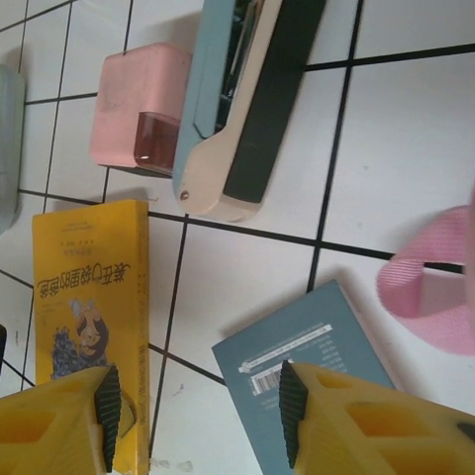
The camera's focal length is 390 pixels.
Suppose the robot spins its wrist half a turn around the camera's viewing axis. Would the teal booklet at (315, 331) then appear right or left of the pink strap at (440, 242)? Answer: right
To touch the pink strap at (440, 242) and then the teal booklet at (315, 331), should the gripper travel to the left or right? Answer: left
